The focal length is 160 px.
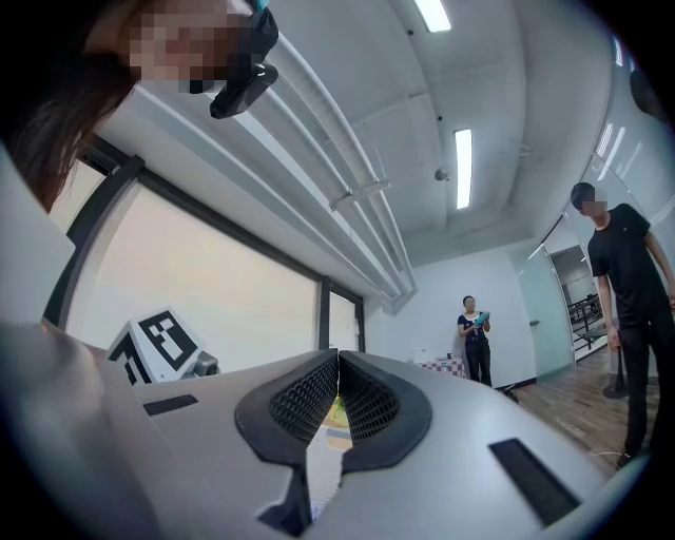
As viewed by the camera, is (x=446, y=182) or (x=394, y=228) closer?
(x=394, y=228)

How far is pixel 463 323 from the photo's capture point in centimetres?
207.7

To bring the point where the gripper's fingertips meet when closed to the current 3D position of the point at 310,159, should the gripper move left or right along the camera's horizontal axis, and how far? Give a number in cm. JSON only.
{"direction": "left", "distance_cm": 14.0}

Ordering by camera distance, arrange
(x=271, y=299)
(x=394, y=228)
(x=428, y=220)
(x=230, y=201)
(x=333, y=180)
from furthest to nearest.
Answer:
(x=428, y=220) > (x=394, y=228) > (x=271, y=299) > (x=333, y=180) > (x=230, y=201)

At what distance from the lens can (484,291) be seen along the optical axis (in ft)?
7.137

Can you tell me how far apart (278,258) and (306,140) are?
825mm

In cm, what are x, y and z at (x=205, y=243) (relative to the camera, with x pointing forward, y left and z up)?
(74.9, 76.2, 15.8)

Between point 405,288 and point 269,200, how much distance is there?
256.7 centimetres

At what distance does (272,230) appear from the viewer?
3.139 feet

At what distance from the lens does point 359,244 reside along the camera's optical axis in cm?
158.6

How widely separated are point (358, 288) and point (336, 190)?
1.315 meters

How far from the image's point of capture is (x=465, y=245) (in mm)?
2641

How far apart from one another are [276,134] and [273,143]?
161 mm

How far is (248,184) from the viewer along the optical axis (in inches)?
26.98

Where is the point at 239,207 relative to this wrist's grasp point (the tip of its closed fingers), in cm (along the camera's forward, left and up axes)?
(65.4, 53.4, 40.2)

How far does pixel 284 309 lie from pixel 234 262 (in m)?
0.513

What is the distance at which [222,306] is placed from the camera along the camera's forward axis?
2.556 ft

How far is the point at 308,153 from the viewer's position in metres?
0.704

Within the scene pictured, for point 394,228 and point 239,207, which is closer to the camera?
point 239,207

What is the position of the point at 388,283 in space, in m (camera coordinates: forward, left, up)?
(2.490, -0.806, -0.202)

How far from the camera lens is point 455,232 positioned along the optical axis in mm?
2832

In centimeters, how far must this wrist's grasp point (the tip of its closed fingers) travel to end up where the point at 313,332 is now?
143.2

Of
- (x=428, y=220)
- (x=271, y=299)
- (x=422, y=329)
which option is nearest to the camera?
(x=271, y=299)

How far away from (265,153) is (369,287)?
67.64 inches

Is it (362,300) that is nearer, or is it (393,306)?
(362,300)

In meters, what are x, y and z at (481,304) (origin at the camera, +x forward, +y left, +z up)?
(2.143, -2.428, -0.572)

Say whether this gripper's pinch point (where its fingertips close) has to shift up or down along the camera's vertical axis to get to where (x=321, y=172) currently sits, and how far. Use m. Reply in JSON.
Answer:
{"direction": "up", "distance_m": 0.606}
